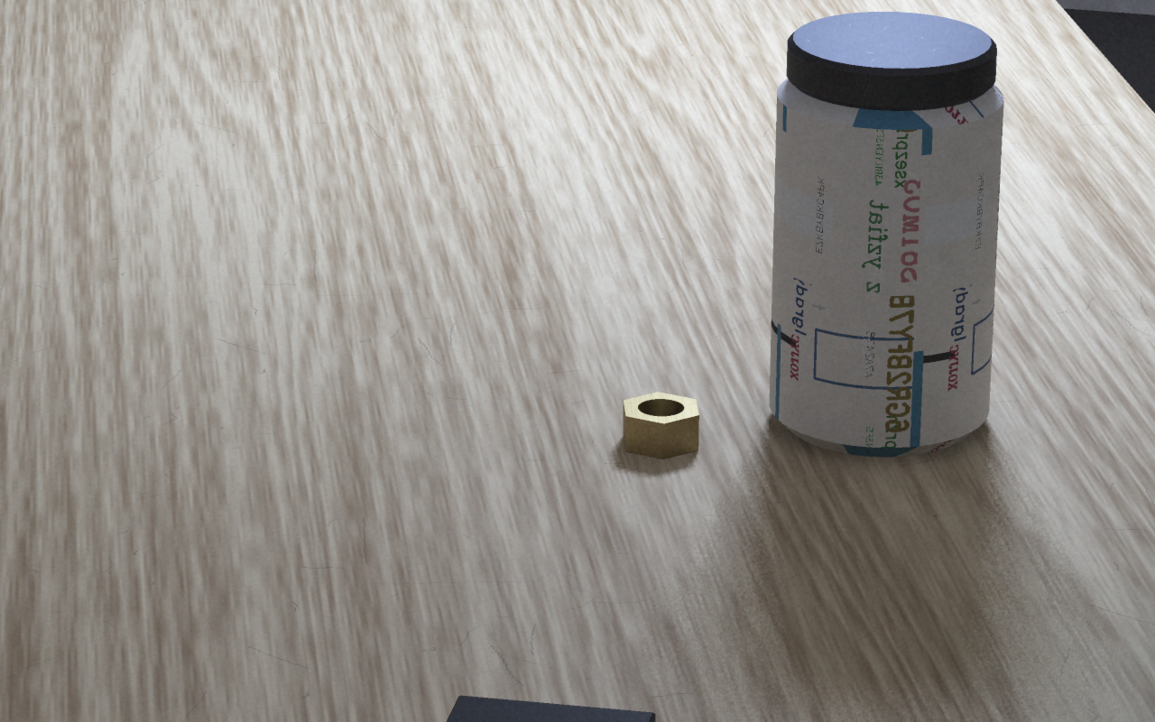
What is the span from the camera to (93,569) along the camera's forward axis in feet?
4.072

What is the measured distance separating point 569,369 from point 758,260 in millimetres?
141

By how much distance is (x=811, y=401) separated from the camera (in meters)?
1.328

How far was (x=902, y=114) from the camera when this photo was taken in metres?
1.284

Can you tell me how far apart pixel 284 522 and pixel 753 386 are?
0.672 ft

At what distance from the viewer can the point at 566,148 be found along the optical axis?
1.650 metres

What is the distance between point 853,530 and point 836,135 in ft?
0.438

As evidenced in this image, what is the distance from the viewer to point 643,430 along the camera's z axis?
132.8 centimetres

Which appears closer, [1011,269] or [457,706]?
[457,706]

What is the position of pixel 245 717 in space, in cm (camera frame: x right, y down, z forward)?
(-9.9, 10.7, 114.2)

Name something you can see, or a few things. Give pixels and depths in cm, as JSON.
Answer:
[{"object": "nut", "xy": [660, 425], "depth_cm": 132.4}]

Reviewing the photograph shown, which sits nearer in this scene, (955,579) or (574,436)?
(955,579)

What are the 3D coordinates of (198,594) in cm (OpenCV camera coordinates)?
(-12.1, 7.5, 122.4)

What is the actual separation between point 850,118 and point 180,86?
1.718 ft

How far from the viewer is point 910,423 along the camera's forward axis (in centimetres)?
132.1

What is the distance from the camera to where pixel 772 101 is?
5.624 feet

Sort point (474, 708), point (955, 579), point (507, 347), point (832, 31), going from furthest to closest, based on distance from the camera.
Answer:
point (507, 347)
point (832, 31)
point (955, 579)
point (474, 708)

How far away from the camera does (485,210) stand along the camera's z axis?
61.94 inches
